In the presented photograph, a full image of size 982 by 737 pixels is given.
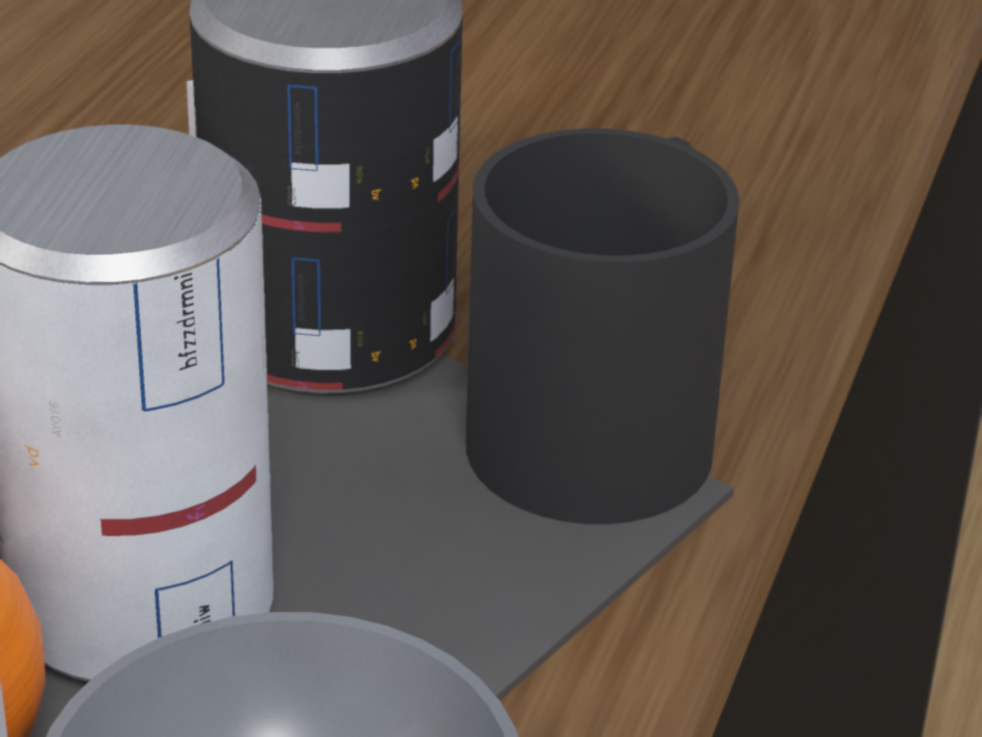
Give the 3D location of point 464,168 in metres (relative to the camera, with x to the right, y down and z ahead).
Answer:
(-0.009, -0.068, 0.774)

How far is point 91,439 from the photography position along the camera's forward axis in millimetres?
507

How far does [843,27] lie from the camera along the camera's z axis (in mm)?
873

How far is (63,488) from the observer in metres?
0.52

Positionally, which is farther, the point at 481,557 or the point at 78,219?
the point at 481,557

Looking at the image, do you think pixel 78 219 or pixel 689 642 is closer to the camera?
pixel 78 219

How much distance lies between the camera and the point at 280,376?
65.0cm

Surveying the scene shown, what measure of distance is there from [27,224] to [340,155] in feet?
0.43

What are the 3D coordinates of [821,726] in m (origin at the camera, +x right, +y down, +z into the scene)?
(0.204, 0.221, 1.414)

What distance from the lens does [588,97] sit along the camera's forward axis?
82.0 centimetres

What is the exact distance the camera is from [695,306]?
1.912 ft

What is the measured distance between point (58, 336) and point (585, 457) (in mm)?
161

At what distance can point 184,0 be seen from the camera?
876mm

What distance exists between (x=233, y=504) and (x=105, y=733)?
0.06 meters

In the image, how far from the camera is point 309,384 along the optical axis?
0.65 meters

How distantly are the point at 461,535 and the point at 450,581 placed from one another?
0.02 m

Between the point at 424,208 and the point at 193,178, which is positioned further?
the point at 424,208

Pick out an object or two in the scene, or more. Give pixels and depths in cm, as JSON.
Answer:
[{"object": "mug", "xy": [594, 330], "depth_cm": 57.7}]
